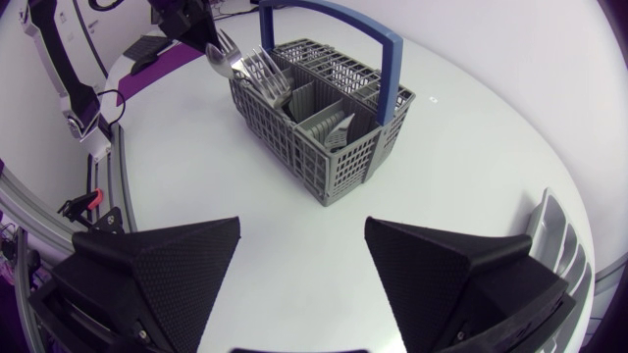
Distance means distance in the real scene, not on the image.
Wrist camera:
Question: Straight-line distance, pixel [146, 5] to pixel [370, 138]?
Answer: approximately 1795 millimetres

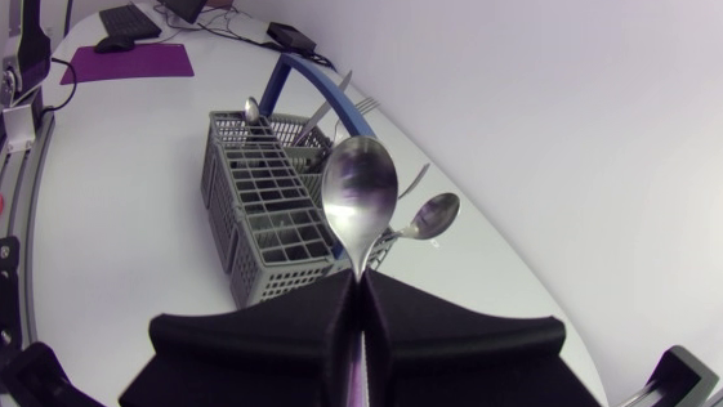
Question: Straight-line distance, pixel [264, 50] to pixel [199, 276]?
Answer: approximately 878 millimetres

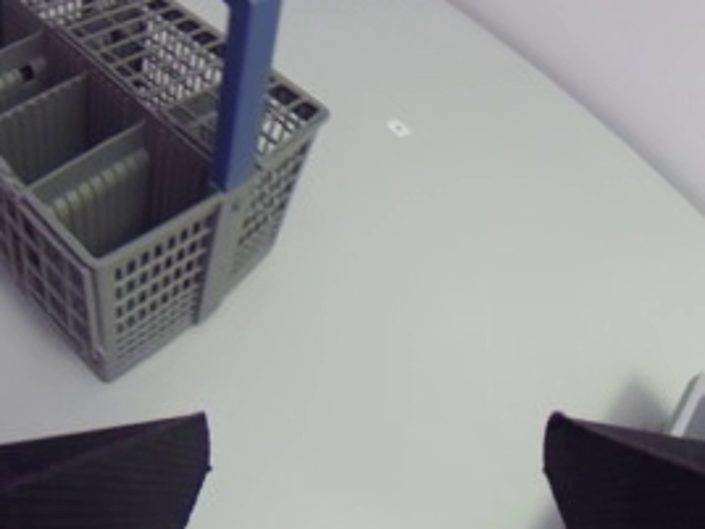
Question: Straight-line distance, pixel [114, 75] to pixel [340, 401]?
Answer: approximately 217 millimetres

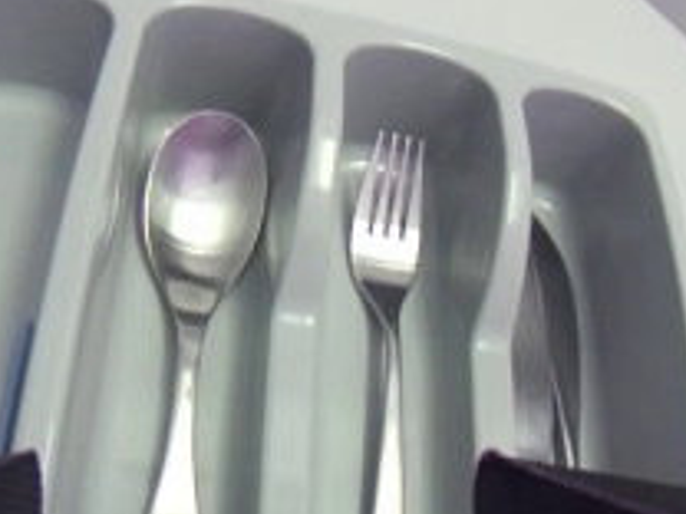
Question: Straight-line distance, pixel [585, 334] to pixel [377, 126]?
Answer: approximately 112 millimetres

